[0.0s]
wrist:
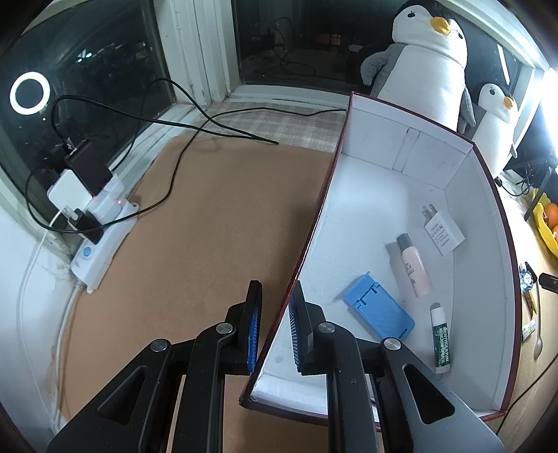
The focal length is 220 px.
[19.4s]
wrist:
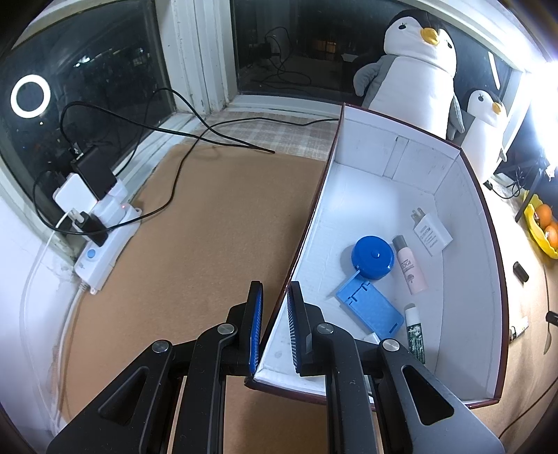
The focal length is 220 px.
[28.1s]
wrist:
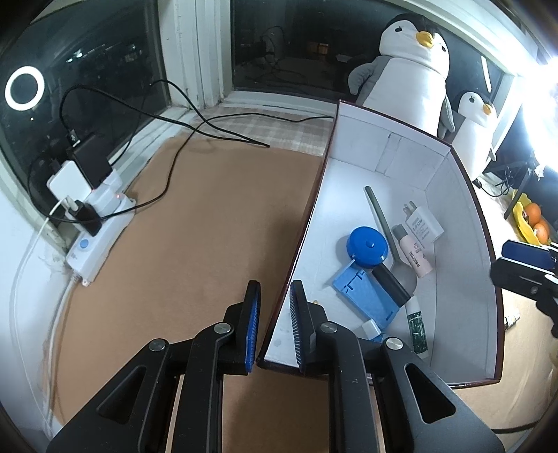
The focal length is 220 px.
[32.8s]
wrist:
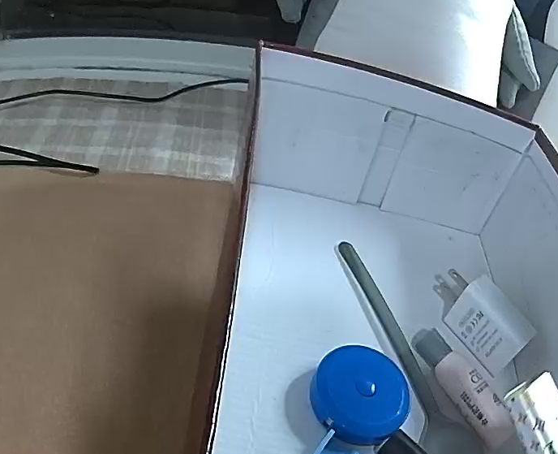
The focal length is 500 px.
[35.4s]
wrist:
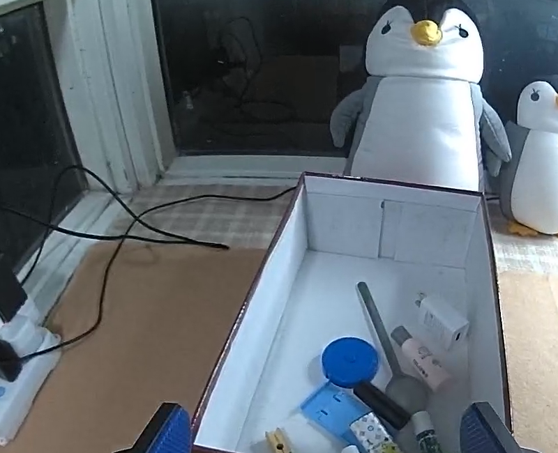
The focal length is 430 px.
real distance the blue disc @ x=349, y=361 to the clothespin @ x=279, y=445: 9.7 centimeters
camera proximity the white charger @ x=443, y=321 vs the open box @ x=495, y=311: the open box
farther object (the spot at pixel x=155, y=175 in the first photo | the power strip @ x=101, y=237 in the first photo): the spot at pixel x=155, y=175 in the first photo
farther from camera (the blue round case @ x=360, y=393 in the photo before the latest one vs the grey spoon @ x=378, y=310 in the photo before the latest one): the grey spoon
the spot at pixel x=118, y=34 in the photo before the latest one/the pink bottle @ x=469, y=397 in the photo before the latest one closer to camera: the pink bottle @ x=469, y=397 in the photo before the latest one
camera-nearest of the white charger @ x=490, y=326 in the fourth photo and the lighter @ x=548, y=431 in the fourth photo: the lighter
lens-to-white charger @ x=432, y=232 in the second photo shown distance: 21.0 centimeters
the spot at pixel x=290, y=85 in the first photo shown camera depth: 40.2 centimeters
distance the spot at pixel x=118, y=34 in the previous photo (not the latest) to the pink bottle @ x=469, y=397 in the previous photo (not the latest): 43.2 centimeters
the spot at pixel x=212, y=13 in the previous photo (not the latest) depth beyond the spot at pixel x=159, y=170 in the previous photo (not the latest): 11.6 centimeters
